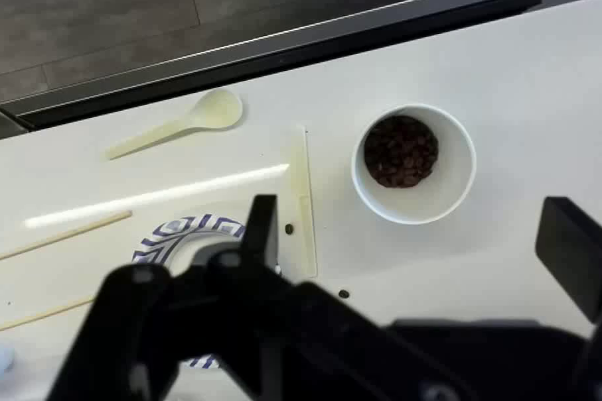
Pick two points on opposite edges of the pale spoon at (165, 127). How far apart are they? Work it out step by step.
Real size ≈ 13.9 cm
Edge pixels: (112, 145), (242, 102)
Size in pixels = sqrt((242 - 112)^2 + (145 - 102)^2) = 137 px
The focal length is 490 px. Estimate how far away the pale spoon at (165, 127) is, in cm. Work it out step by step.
Distance = focal length * real size / size in pixels = 490 * 13.9 / 137 = 49.7 cm
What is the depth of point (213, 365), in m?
0.476
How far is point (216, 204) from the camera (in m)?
0.482
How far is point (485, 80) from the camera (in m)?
0.449
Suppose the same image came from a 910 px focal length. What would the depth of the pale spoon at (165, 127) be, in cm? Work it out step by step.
Distance = focal length * real size / size in pixels = 910 * 13.9 / 137 = 92.3 cm
